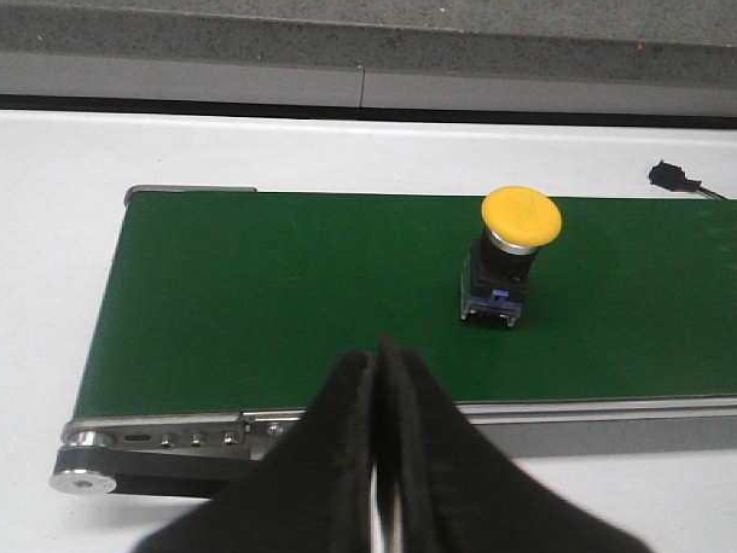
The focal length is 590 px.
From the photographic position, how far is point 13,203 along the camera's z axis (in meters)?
0.438

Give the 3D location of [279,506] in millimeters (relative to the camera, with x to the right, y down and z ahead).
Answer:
(-9, 24, 62)

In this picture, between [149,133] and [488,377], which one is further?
[149,133]

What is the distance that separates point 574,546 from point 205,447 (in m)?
0.257

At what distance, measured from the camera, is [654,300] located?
0.357m

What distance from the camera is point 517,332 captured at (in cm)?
33.2

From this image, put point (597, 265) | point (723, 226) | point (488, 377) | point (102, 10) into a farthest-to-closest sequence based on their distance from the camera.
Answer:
point (102, 10)
point (723, 226)
point (597, 265)
point (488, 377)

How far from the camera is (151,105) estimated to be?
1.722 ft

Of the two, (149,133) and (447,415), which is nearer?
(447,415)

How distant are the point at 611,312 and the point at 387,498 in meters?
0.281

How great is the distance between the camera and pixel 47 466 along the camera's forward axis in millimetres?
329

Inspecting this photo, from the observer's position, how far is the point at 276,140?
0.517 metres

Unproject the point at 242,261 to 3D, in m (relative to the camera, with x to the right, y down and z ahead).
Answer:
(-0.073, -0.009, 0.344)

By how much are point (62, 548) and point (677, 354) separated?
33.7 cm

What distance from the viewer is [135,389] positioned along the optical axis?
11.38 inches

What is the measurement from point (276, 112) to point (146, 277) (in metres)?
0.264

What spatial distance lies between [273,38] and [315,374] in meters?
0.297

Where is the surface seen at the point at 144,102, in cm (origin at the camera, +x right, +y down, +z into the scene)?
(-19.6, -15.3, 52.2)

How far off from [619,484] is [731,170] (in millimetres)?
353

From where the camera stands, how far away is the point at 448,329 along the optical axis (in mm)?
329

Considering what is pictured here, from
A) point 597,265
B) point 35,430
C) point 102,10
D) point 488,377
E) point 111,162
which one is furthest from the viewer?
point 111,162

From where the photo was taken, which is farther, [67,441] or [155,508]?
[155,508]

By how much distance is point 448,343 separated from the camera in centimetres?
32.3
